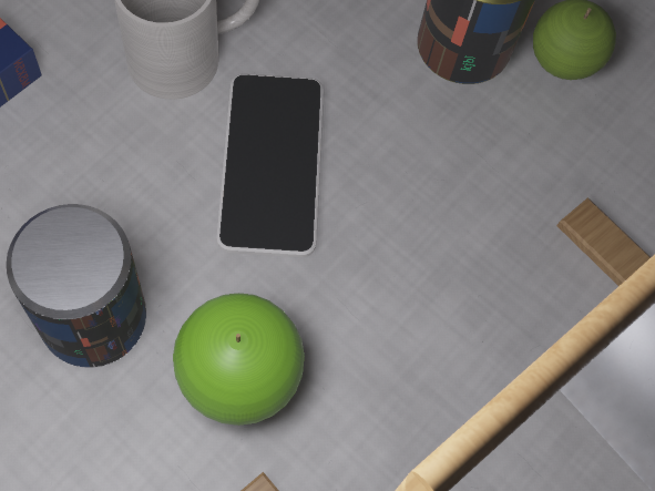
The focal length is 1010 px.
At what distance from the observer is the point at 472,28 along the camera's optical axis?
72.0 cm

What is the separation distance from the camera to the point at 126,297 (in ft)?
2.006

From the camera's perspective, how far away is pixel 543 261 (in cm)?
73.7

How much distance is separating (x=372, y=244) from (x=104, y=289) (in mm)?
219

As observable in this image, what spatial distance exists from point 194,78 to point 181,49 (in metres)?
0.043

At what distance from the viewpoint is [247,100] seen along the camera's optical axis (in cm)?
76.1

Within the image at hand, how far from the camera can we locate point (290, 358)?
0.627 m

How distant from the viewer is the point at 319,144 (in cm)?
75.2

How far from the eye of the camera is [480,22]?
0.713 meters

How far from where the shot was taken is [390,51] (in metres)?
0.797

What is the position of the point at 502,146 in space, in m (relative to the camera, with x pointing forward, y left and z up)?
(0.771, -0.132, 0.074)

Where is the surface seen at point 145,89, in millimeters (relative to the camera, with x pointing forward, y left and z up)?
(762, 138, 118)

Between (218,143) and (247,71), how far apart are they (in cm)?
6.7

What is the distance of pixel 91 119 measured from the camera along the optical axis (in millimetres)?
755

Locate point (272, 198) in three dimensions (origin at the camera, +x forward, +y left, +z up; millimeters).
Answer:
(731, 40, 34)
